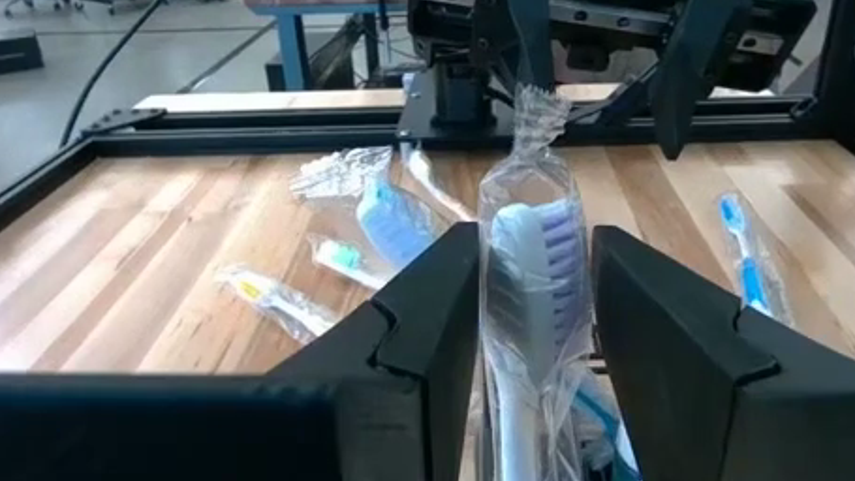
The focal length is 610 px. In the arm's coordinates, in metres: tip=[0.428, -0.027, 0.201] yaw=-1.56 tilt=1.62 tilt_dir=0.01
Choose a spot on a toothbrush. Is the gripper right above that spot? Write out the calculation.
Toothbrush: pixel (538, 303)
Spot straight below the gripper: (537, 261)
Gap right in the image ~ 0.000 m
Gap up in the image ~ -0.006 m
Image right, in the arm's axes = (cos(yaw), sin(yaw)) = (cos(-1.56), sin(-1.56)) = (0.011, -1.000)
Image up, in the arm's axes = (-sin(yaw), cos(yaw)) = (1.000, 0.011)
Move = gap right * image right + gap up * image up = 0.000 * (0.011, -1.000) + (-0.006) * (1.000, 0.011) = (-0.006, 0.000) m
New position = tip + move = (0.428, -0.027) + (-0.006, 0.000) = (0.422, -0.027) m
Length of the move = sqrt((-0.006)**2 + 0.000**2) = 0.006 m
Lined up (within 0.02 m)? 0.006 < 0.02, so yes
